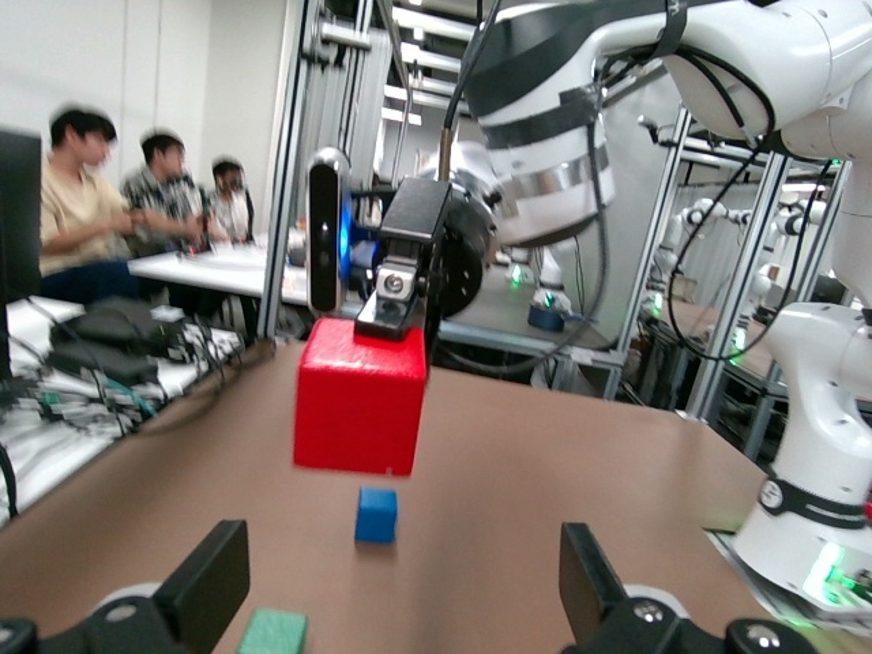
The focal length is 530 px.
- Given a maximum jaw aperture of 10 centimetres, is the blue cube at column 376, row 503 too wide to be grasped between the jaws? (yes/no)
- No
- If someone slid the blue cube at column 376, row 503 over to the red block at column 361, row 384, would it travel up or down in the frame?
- Up
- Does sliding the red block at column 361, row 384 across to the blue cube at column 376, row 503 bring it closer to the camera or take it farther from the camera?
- Farther
